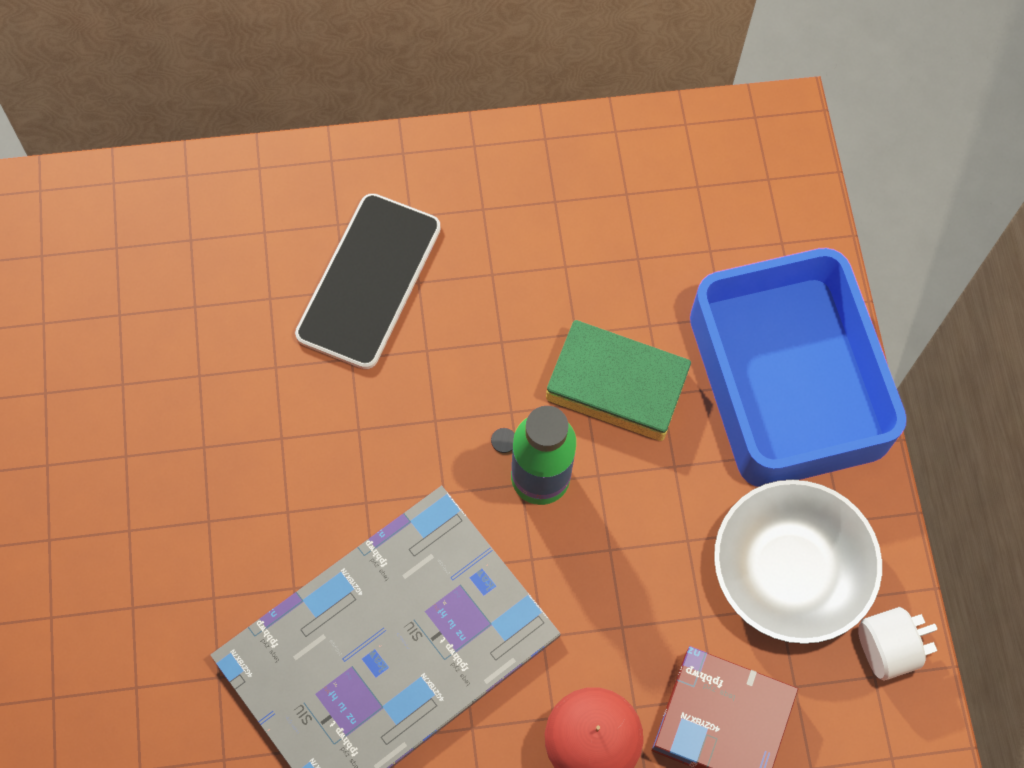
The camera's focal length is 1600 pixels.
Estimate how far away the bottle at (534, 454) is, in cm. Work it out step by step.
Real span: about 4.4 cm
Edges: (512, 452), (573, 458)
Span in the image = sqrt((573 - 512)^2 + (458 - 452)^2) = 61 px
Depth = focal length * real span / span in the image = 1600 * 4.4 / 61 = 115.4 cm
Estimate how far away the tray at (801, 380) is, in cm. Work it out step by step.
Real span: about 17.1 cm
Edges: (763, 262), (831, 471)
Span in the image = sqrt((831 - 763)^2 + (471 - 262)^2) = 220 px
Depth = focal length * real span / span in the image = 1600 * 17.1 / 220 = 124.4 cm
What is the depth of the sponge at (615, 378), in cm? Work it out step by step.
Real span: about 9.7 cm
Edges: (558, 358), (677, 401)
Span in the image = sqrt((677 - 558)^2 + (401 - 358)^2) = 127 px
Depth = focal length * real span / span in the image = 1600 * 9.7 / 127 = 122.2 cm
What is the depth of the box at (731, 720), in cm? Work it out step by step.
Real span: about 8.4 cm
Edges: (669, 699), (782, 738)
Span in the image = sqrt((782 - 669)^2 + (738 - 699)^2) = 120 px
Depth = focal length * real span / span in the image = 1600 * 8.4 / 120 = 112.0 cm
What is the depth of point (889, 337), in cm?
227.6
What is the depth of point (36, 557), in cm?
119.6
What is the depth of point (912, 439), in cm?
213.7
